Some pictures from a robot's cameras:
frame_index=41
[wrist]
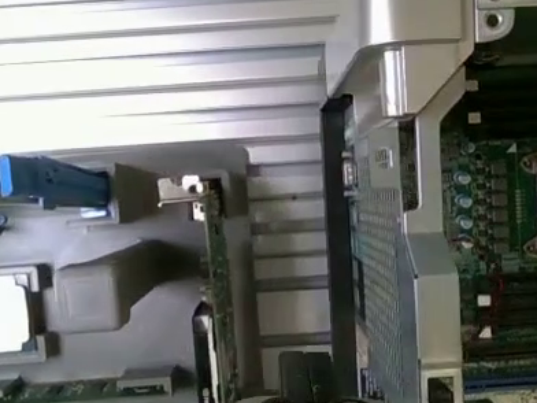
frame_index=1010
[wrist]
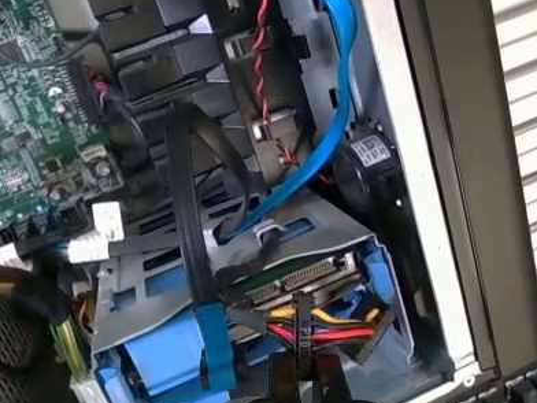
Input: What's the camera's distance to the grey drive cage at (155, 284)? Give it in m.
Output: From the lens, the grey drive cage at (155, 284) is about 0.227 m away.
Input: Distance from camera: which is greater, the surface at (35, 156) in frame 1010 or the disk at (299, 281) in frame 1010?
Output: As for the surface at (35, 156) in frame 1010 and the disk at (299, 281) in frame 1010, the farther away is the surface at (35, 156) in frame 1010.
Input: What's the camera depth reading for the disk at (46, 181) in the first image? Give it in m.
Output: The depth of the disk at (46, 181) in the first image is 0.235 m.
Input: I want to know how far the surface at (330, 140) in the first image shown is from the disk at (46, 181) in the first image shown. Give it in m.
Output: distance from the surface at (330, 140) in the first image shown to the disk at (46, 181) in the first image shown is roughly 0.184 m
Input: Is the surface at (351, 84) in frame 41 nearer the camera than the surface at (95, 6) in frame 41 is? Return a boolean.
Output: true
